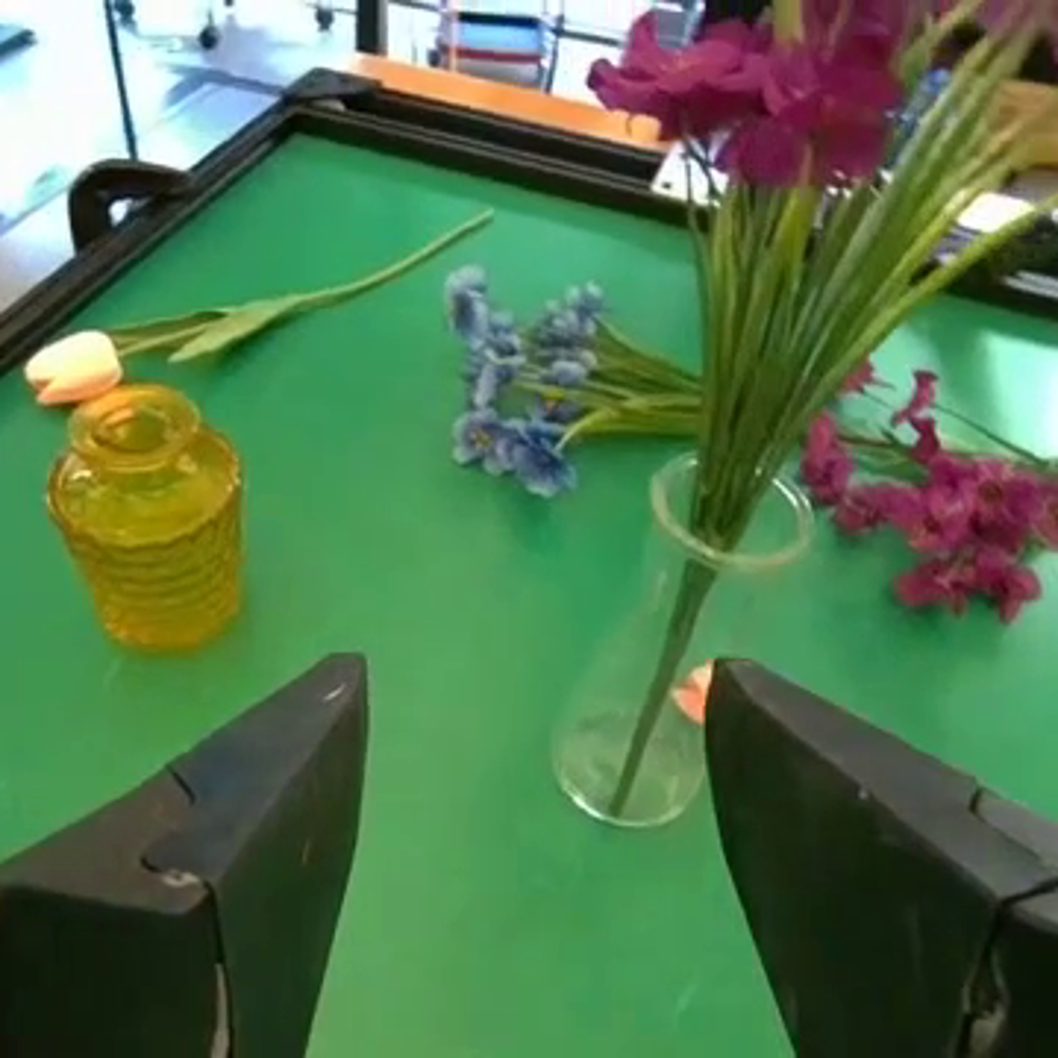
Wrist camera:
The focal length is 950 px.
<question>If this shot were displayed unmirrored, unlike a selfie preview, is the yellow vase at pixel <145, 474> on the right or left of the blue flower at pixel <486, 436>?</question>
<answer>left</answer>
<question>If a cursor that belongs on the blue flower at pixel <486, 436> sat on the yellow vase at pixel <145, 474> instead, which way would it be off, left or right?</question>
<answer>left</answer>
